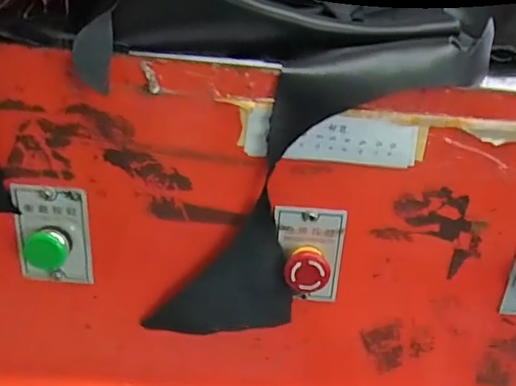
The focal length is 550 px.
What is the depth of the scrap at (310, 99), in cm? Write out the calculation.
Edges: (141, 323), (492, 22)
Physical span ≈ 38.2 cm
Span in pixels = sqrt((492 - 141)^2 + (323 - 22)^2) = 462 px
Depth = focal length * physical span / span in pixels = 550 * 38.2 / 462 = 45.5 cm
